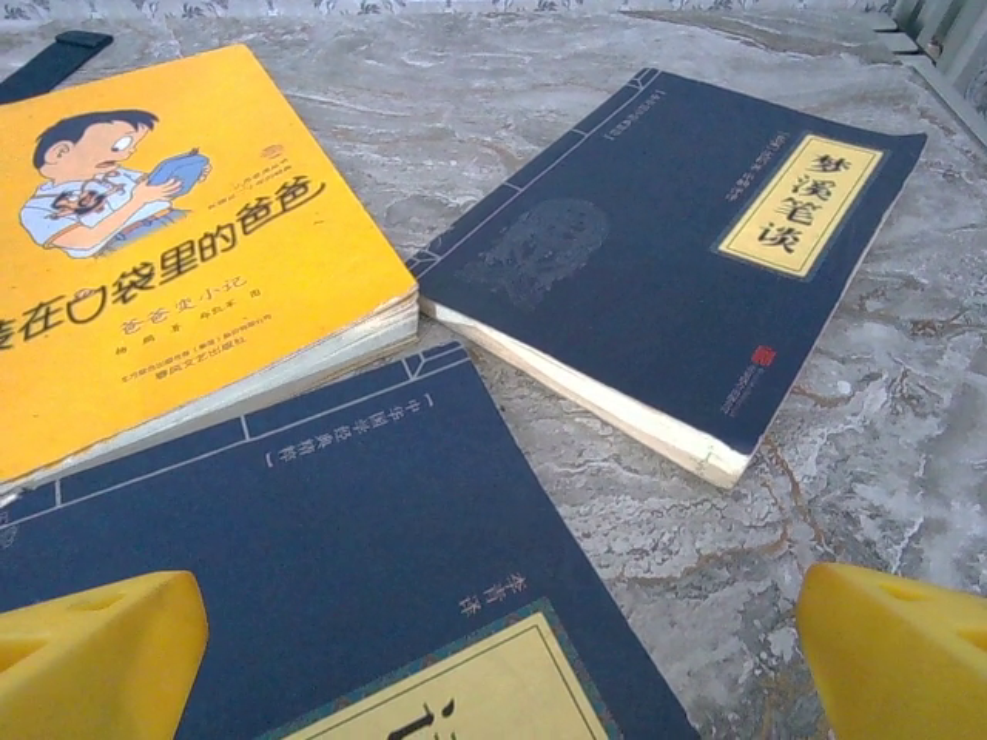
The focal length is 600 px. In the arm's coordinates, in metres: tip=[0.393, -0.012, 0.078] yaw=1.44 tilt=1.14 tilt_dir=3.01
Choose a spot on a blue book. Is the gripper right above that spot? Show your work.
Blue book: pixel (357, 540)
Spot straight below the gripper: (503, 665)
Offset right in the image ≈ -0.035 m
Offset up in the image ≈ 0.031 m
Image right, in the arm's axes = (cos(yaw), sin(yaw)) = (cos(1.44), sin(1.44)) = (0.130, 0.991)
Image up, in the arm's axes = (-sin(yaw), cos(yaw)) = (-0.991, 0.130)
Move = offset right * image right + offset up * image up = -0.035 * (0.130, 0.991) + 0.031 * (-0.991, 0.130) = (-0.035, -0.031) m
Goal = tip + move = (0.393, -0.012) + (-0.035, -0.031) = (0.358, -0.043) m
Length of the move = sqrt((-0.035)^2 + (-0.031)^2) = 0.047 m
Lined up (within 0.02 m)? 0.047 >= 0.02, so no
